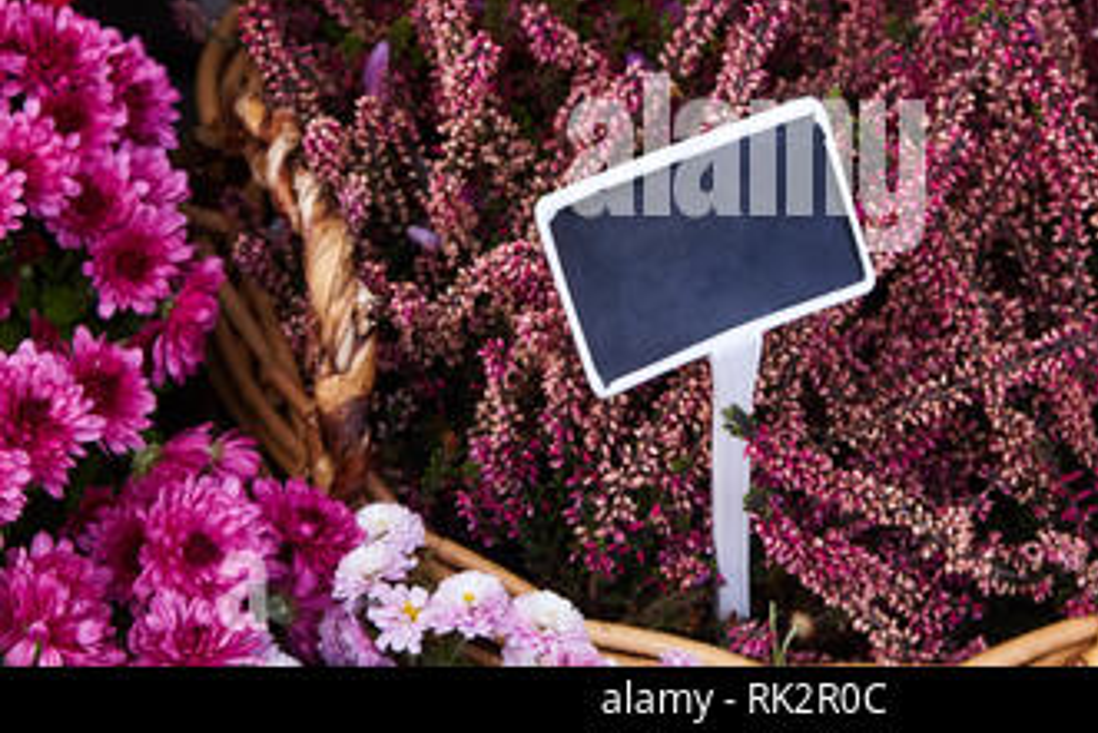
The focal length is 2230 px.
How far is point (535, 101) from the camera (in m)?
0.84
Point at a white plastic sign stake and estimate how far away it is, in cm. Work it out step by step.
Position in the image: (708, 273)
Endpoints: (721, 611), (741, 121)
Span in the image = sqrt((741 - 721)^2 + (611 - 121)^2) = 490 px
Physical span: about 14.2 cm
Distance from the camera = focal length * physical span / span in the image = 2230 * 14.2 / 490 = 64.6 cm
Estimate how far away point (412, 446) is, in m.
0.81
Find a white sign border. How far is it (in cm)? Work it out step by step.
Position in the image: (675, 160)
Endpoints: (565, 306), (844, 167)
Span in the image = sqrt((844 - 565)^2 + (306 - 167)^2) = 312 px
Physical span: about 8.8 cm
Distance from the camera = focal length * physical span / span in the image = 2230 * 8.8 / 312 = 62.9 cm
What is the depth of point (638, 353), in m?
0.65
